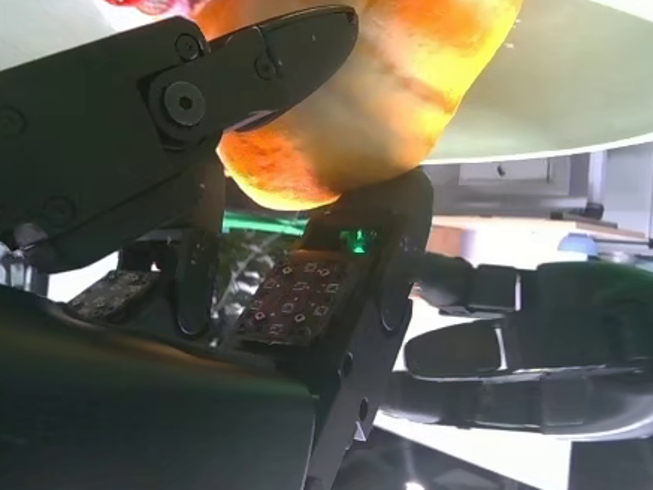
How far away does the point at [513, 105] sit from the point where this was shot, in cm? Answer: 17.4 centimeters
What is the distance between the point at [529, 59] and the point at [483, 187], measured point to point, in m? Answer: 2.102 meters
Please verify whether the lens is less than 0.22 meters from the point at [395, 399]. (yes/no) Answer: no
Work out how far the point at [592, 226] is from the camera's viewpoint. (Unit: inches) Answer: 74.8 inches
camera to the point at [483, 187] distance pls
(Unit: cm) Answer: 218.7 centimeters
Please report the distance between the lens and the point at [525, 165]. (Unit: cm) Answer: 206.0 centimeters
